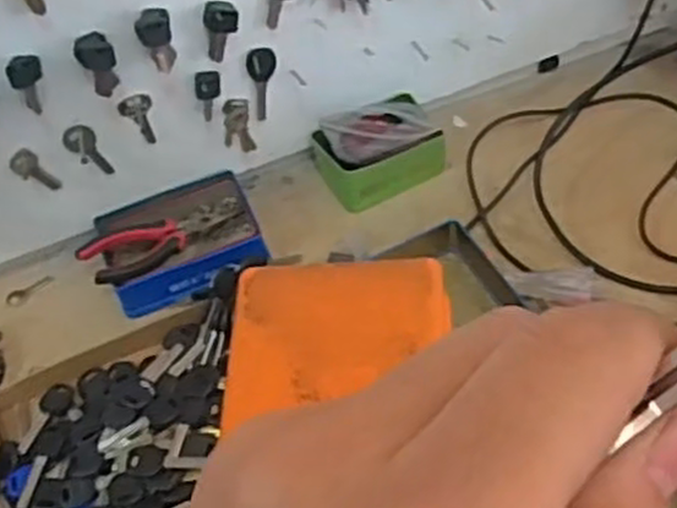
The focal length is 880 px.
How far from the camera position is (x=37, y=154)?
31.56 inches

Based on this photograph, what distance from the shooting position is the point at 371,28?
2.695 feet

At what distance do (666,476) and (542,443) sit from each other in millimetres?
33

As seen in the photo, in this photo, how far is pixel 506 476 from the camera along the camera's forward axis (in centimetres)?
10.7

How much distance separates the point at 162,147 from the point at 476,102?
0.351 meters

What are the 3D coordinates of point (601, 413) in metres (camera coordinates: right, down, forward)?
(0.035, 0.021, 0.114)

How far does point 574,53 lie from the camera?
3.187 ft

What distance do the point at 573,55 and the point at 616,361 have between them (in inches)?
36.00

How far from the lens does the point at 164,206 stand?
86.7 centimetres

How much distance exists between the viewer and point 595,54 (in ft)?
3.163

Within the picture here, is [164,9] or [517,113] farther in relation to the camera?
[517,113]

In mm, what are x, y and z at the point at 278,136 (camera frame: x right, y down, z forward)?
(-58, -114, 866)

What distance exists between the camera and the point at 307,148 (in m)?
0.891

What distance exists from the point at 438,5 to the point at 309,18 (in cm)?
13.2

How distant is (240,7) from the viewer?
76.3 centimetres

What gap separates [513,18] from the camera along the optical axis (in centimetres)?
87.1

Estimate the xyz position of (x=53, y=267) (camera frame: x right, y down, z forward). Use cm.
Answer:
(-27.7, 1.3, 88.1)

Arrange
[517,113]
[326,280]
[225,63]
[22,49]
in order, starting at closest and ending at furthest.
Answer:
[326,280] < [22,49] < [225,63] < [517,113]

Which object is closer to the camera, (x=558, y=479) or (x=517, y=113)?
(x=558, y=479)

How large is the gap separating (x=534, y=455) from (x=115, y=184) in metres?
0.780

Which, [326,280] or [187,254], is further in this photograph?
[187,254]

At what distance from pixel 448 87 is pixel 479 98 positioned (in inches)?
3.09

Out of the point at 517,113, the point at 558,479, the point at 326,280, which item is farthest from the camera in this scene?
the point at 517,113
